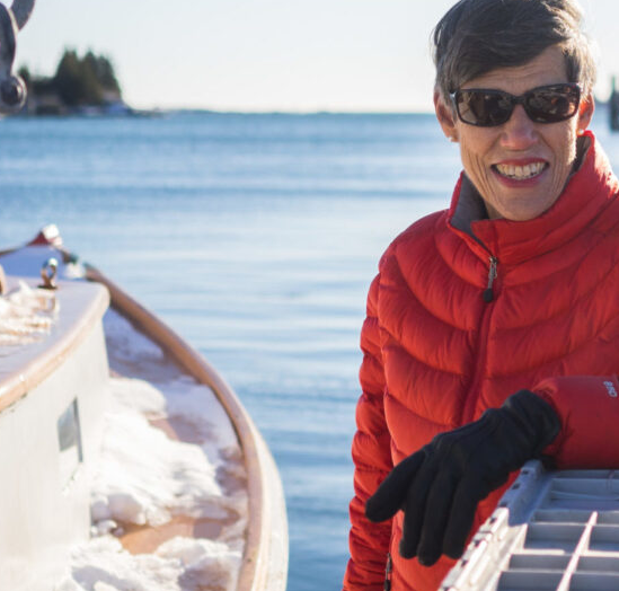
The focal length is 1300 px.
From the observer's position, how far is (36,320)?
296 inches

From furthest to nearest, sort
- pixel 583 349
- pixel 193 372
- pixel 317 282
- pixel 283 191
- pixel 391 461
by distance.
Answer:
pixel 283 191 > pixel 317 282 > pixel 193 372 > pixel 391 461 > pixel 583 349

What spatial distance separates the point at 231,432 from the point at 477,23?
758 cm

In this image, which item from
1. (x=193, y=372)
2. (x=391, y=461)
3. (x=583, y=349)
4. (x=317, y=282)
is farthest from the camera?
(x=317, y=282)

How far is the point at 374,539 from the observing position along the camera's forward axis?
3.00 meters

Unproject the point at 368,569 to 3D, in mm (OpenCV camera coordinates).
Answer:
(137, 630, 3030)

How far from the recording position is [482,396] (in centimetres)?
248

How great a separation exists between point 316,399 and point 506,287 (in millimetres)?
15026

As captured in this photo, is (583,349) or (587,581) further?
(583,349)

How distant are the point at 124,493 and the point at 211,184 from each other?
71.2m

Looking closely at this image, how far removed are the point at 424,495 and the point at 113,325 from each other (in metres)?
10.9

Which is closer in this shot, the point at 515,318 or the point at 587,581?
the point at 587,581

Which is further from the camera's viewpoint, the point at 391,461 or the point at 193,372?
the point at 193,372

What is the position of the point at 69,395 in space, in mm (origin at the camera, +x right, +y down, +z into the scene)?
(-1301, 539, 7169)

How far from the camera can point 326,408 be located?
16971 millimetres

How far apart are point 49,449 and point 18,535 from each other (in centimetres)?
73

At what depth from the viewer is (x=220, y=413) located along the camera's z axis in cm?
1026

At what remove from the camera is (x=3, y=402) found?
5577 mm

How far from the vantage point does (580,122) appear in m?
2.61

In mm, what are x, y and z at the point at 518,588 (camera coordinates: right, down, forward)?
(269, 376, 1678)

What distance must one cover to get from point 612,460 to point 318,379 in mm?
16747

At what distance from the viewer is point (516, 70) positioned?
8.04ft

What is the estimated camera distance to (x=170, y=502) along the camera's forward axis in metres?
8.07
